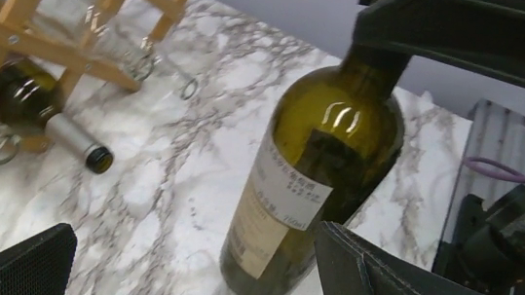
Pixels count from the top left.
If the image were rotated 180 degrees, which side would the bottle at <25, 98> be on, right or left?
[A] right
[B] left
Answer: A
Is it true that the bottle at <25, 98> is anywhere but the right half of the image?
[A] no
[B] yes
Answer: B
